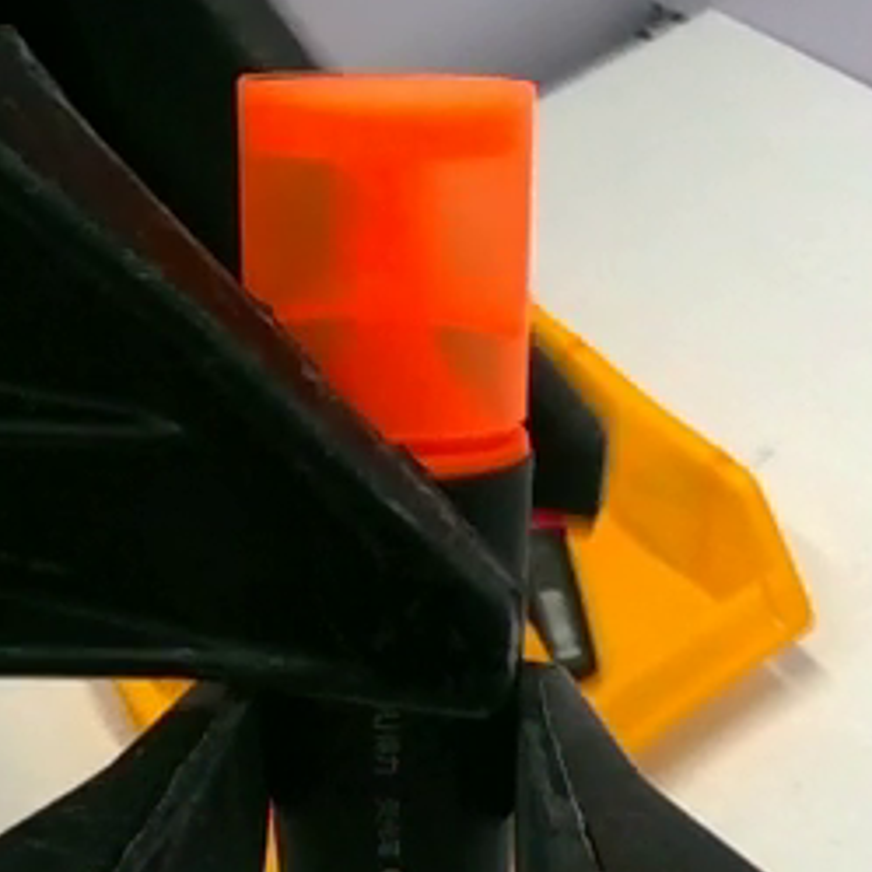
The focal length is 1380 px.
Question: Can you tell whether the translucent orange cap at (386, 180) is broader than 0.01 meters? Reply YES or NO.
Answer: YES.

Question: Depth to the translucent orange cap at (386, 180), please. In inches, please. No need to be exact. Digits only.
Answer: 5

